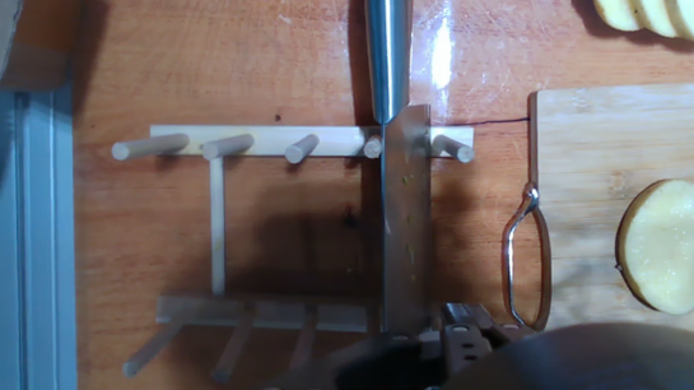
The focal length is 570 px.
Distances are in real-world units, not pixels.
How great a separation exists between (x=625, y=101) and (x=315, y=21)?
0.209 meters

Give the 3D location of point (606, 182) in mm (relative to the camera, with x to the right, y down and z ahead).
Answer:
(170, -8, 373)

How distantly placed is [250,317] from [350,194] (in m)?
0.106

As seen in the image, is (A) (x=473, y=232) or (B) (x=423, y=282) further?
(A) (x=473, y=232)

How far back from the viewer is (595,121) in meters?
0.368

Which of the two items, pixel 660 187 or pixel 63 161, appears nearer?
pixel 660 187

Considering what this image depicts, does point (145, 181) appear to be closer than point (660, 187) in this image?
No

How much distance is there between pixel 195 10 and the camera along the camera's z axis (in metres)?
0.387

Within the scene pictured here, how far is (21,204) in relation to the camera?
0.409 m

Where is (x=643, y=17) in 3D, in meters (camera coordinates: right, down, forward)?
(0.182, -0.109, 0.348)

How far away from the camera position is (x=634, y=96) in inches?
14.35

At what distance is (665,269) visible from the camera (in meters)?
0.369

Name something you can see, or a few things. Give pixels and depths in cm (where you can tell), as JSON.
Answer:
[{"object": "wooden peg rack", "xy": [294, 147]}, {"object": "knife", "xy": [405, 221], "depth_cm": 32.7}, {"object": "slice", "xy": [667, 246], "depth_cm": 36.7}]

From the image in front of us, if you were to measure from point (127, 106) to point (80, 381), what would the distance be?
0.657 ft

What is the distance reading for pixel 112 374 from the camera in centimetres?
42.2

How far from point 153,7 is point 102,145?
0.329 ft

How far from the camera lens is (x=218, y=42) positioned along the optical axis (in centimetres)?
38.9

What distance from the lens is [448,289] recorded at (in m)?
0.403
